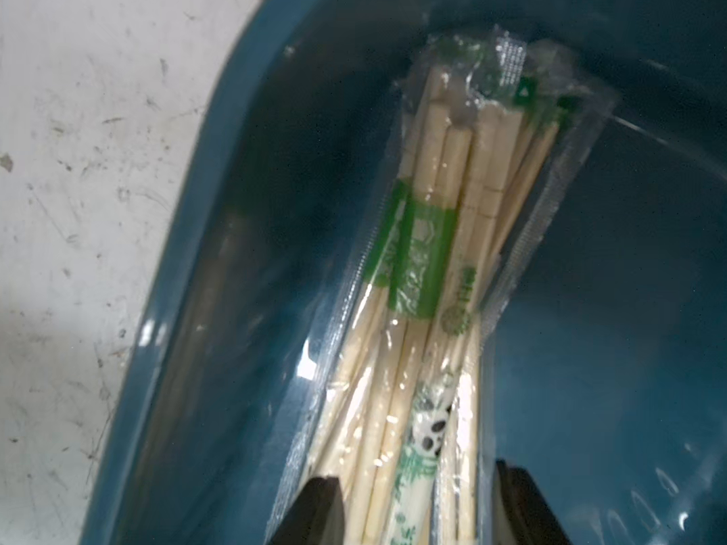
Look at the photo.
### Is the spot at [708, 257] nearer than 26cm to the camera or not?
yes

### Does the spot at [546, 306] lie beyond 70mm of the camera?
yes

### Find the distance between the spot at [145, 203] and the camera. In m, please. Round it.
approx. 0.14m

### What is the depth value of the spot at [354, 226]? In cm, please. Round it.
approx. 13cm

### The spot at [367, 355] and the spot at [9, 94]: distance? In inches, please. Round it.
approx. 5in

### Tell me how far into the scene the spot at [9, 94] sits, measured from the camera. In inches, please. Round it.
approx. 5in

